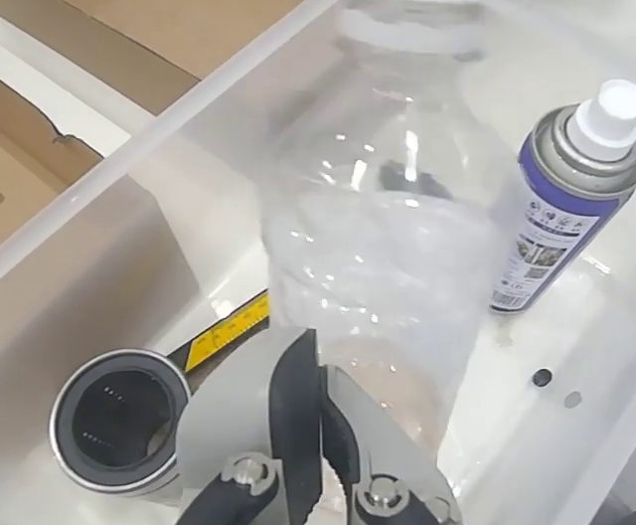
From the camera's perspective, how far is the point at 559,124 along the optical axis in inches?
7.00

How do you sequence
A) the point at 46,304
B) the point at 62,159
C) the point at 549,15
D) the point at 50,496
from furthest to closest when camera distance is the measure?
the point at 62,159 → the point at 549,15 → the point at 50,496 → the point at 46,304

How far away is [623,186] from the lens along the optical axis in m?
0.171

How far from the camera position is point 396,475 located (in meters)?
0.090

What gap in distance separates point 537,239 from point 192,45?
0.956 ft

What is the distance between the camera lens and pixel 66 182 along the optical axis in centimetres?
30.3

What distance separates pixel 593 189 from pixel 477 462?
12.5cm

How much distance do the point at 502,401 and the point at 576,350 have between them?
0.050 m

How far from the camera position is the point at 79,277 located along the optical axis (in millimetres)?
192

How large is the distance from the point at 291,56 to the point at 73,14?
0.156 m

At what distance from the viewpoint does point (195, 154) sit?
20.9 cm

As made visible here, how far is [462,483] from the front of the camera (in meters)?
0.204

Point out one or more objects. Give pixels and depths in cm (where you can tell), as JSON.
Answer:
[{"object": "plastic bottle", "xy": [386, 218]}, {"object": "spray can", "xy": [564, 209], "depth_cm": 17.8}, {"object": "clear bin", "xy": [107, 158]}]

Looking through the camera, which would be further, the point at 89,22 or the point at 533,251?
the point at 89,22

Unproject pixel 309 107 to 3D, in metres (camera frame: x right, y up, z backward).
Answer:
(-0.004, 0.075, -0.256)

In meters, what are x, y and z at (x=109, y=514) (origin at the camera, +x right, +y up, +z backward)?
(-0.098, -0.115, -0.200)

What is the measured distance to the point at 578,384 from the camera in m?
0.225

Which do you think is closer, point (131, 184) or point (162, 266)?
point (131, 184)
